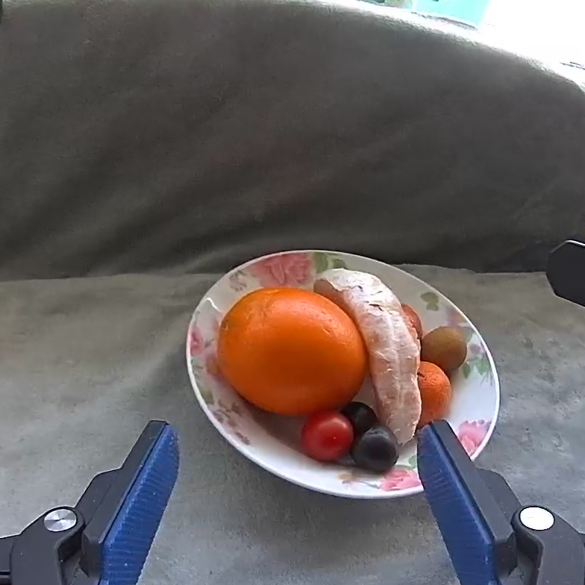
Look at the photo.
The real width of the cherry tomato @ (x=326, y=438) is roughly 23 mm.
The estimated depth of the brown round fruit @ (x=446, y=347) from the camera is 255 mm.
Between the flowered plate @ (x=268, y=438) and the cherry tomato @ (x=326, y=438), the distance is 29 mm.
